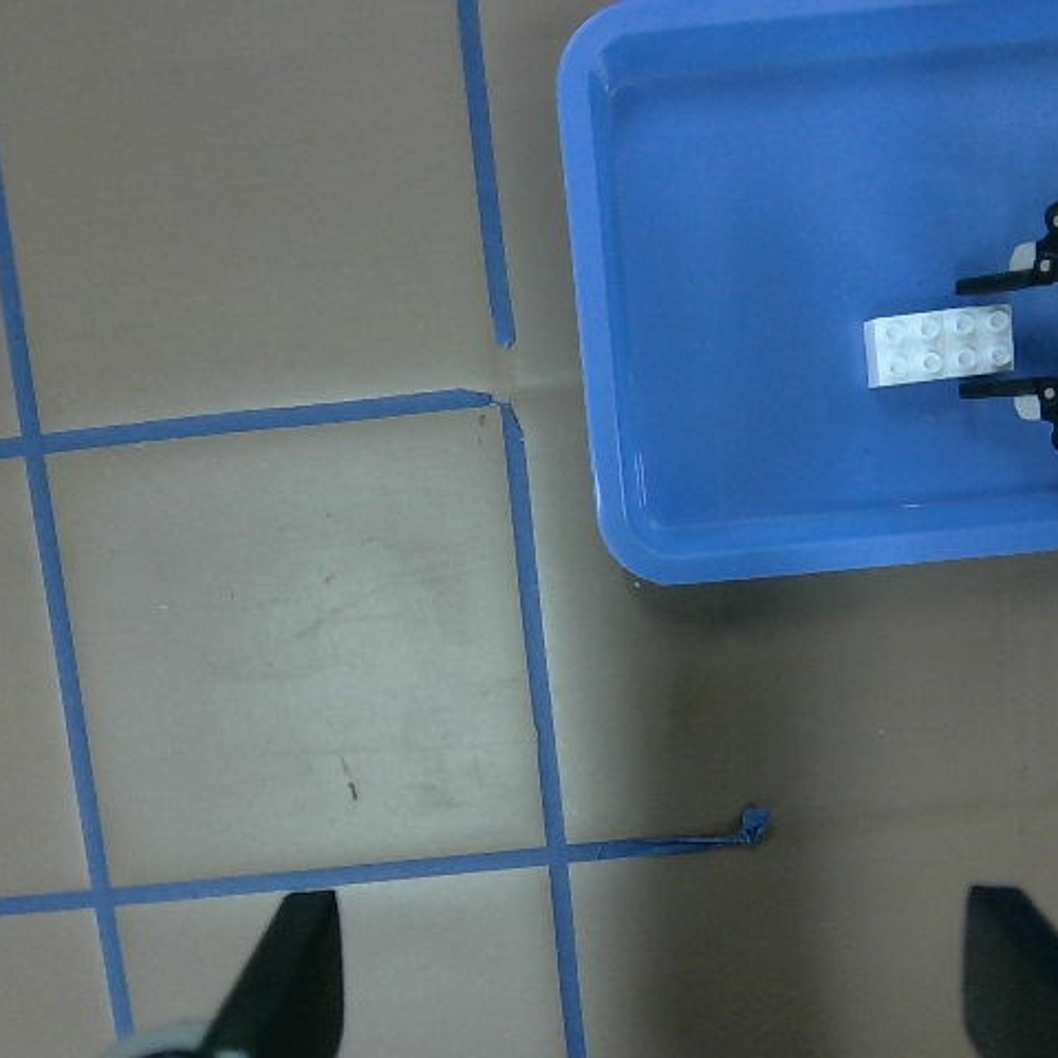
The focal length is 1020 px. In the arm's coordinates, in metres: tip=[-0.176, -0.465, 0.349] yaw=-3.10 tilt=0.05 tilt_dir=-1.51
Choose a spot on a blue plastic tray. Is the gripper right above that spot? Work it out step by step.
Blue plastic tray: at (790, 170)
Where the gripper would land: (610, 598)
Offset right in the picture ≈ 0.091 m
Offset up in the picture ≈ 0.208 m
Picture right, in the arm's axes = (cos(yaw), sin(yaw)) = (cos(-3.10), sin(-3.10)) = (-0.999, -0.042)
Picture up, in the arm's axes = (-sin(yaw), cos(yaw)) = (0.042, -0.999)
Move = offset right * picture right + offset up * picture up = 0.091 * (-0.999, -0.042) + 0.208 * (0.042, -0.999) = (-0.082, -0.212) m
Goal = tip + move = (-0.176, -0.465) + (-0.082, -0.212) = (-0.258, -0.677) m
Length of the move = sqrt((-0.082)^2 + (-0.212)^2) = 0.227 m
Lined up (within 0.02 m)? 0.227 >= 0.02, so no
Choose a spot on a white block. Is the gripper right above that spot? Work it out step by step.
White block: at (957, 342)
Where the gripper would land: (610, 598)
Offset right in the picture ≈ 0.167 m
Offset up in the picture ≈ 0.123 m
Picture right, in the arm's axes = (cos(yaw), sin(yaw)) = (cos(-3.10), sin(-3.10)) = (-0.999, -0.042)
Picture up, in the arm's axes = (-sin(yaw), cos(yaw)) = (0.042, -0.999)
Move = offset right * picture right + offset up * picture up = 0.167 * (-0.999, -0.042) + 0.123 * (0.042, -0.999) = (-0.162, -0.130) m
Goal = tip + move = (-0.176, -0.465) + (-0.162, -0.130) = (-0.338, -0.595) m
Length of the move = sqrt((-0.162)^2 + (-0.130)^2) = 0.208 m
Lined up (within 0.02 m)? 0.208 >= 0.02, so no
